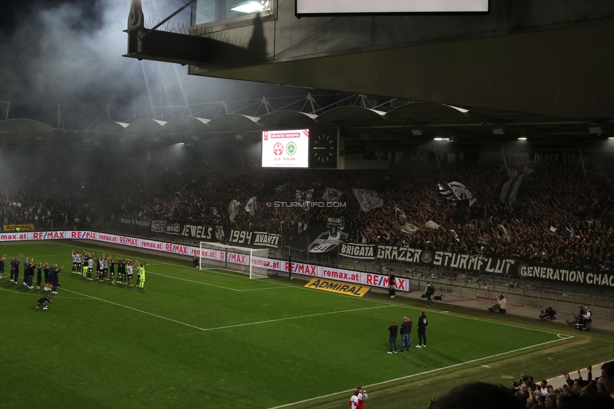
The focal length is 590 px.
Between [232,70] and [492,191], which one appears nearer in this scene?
[232,70]

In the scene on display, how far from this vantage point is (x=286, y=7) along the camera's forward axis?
793 centimetres

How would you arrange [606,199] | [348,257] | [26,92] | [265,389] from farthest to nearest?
[26,92] > [348,257] > [606,199] > [265,389]

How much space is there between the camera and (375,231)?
135 ft

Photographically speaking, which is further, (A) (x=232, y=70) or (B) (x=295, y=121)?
(B) (x=295, y=121)

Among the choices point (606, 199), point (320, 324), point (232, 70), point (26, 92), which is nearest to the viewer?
point (232, 70)

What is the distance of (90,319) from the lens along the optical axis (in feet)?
86.5

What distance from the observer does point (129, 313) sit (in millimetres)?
28031

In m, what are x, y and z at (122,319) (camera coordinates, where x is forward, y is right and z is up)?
(26.66, -8.26, -5.16)

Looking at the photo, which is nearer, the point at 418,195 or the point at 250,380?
the point at 250,380

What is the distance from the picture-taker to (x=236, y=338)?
23.9m

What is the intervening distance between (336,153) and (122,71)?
119 feet

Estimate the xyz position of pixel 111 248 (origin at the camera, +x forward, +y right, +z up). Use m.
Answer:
(53.50, -17.61, -3.94)

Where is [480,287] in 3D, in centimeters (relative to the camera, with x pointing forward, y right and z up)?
(3369, 984, -473)

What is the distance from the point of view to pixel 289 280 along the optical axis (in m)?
39.5

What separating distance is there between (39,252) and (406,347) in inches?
1444

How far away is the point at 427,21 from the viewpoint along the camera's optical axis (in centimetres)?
630

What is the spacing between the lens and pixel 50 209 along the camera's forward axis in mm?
63719

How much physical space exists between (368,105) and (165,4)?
24.3m

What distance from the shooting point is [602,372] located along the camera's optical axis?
5.27 m

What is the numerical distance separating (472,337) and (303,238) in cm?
1899

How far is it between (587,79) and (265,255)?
34.3m

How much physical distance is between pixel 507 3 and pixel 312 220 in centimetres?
4027
